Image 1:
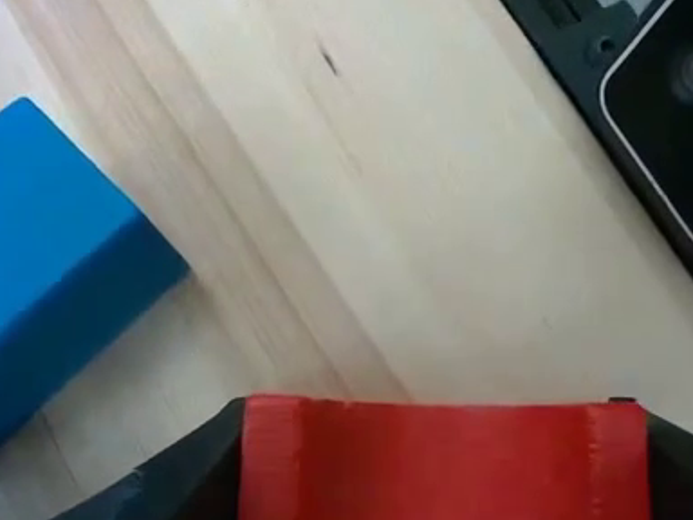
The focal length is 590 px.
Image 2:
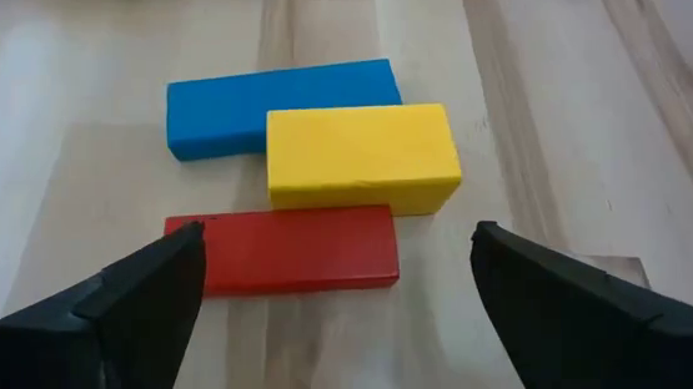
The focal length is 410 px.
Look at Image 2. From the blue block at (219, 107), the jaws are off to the right as seen in the photo.
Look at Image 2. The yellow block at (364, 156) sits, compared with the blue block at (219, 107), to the right in the photo.
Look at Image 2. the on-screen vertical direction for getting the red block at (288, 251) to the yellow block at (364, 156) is up
